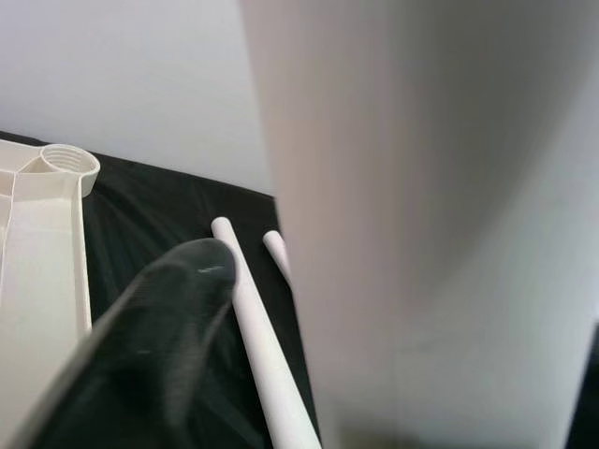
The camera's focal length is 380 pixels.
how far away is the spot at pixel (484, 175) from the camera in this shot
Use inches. About 1.4 inches.
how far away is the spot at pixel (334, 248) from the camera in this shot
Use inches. About 1.8 inches.
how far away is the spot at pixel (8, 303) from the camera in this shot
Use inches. About 12.8 inches.
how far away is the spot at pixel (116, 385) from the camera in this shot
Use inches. About 3.0 inches.
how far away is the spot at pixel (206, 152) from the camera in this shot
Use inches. About 21.2 inches.
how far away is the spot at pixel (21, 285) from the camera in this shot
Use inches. About 13.4 inches.
